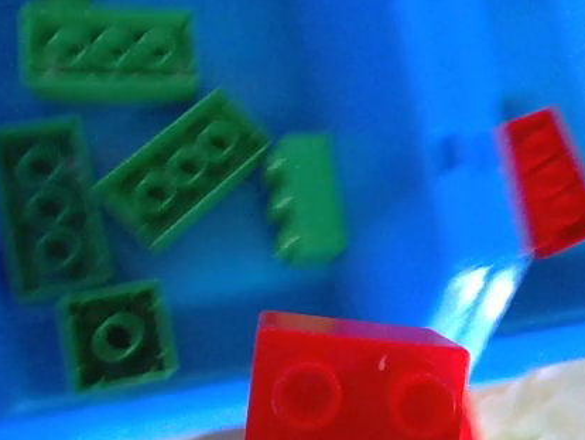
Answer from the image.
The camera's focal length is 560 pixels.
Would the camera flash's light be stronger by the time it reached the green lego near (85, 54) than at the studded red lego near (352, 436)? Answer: No.
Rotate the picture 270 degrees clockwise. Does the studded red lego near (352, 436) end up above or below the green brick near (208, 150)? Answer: Above.
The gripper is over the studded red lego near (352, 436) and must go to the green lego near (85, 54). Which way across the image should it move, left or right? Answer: Left.
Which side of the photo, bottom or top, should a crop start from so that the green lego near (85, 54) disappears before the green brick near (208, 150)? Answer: Top.
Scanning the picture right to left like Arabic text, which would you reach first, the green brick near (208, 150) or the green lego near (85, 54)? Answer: The green brick.
